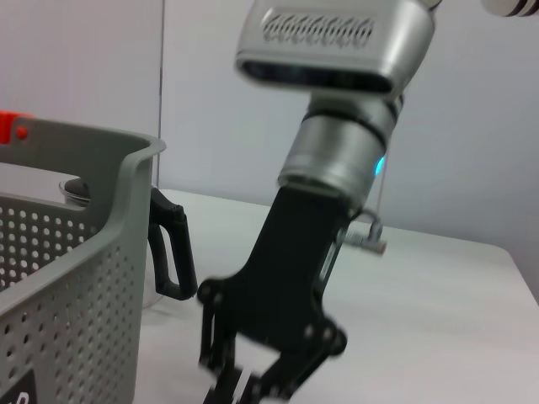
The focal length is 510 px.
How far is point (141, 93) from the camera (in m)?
0.865
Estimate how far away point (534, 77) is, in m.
0.747
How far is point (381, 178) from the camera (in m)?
0.836
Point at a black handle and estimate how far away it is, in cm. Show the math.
Position in the image: (167, 215)
Edge pixels: (162, 195), (178, 299)
Size in pixels = sqrt((178 - 162)^2 + (299 - 195)^2) = 105 px
Real size ≈ 10.2 cm
Depth = focal length * real size / size in pixels = 510 * 10.2 / 105 = 49.5 cm
